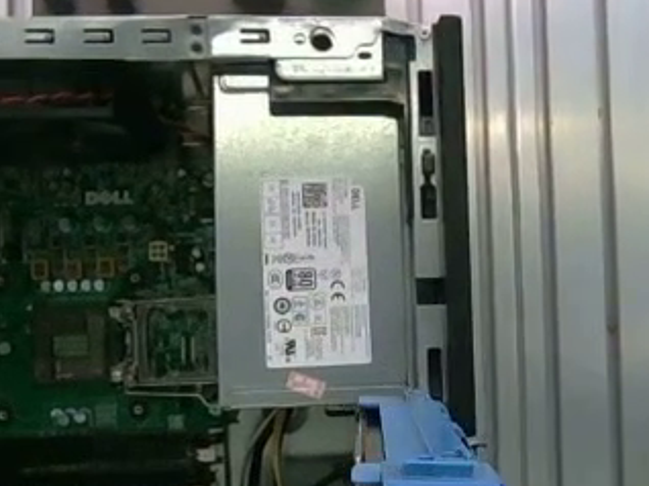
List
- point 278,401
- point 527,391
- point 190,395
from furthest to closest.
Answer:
point 527,391 > point 190,395 > point 278,401

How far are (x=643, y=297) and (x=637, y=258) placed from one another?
0.03 m

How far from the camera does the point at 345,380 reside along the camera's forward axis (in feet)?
1.08

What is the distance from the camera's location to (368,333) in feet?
1.08

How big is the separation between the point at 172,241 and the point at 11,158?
0.10 metres

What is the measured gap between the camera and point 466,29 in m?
0.51

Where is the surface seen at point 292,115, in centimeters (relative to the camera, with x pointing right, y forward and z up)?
(-1.3, 33.8, 5.2)

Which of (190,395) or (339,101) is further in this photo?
(190,395)

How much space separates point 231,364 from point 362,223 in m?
0.08

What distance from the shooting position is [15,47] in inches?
12.58

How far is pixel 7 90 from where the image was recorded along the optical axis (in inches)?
13.11

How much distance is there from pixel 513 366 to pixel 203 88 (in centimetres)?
25.6

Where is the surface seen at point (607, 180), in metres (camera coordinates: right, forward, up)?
(0.180, 0.509, 0.039)

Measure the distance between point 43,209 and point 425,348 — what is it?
256 millimetres

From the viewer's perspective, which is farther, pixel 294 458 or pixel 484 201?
pixel 484 201

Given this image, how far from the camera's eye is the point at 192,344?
465mm

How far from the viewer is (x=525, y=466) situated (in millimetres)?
488

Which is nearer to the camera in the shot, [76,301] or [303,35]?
[303,35]

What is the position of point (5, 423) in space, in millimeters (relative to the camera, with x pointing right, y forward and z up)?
(-179, 457, -102)

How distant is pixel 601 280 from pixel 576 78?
12.9 centimetres

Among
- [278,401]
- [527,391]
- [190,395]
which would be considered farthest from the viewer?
[527,391]

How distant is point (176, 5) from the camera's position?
49.7 centimetres

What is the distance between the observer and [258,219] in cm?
33.3
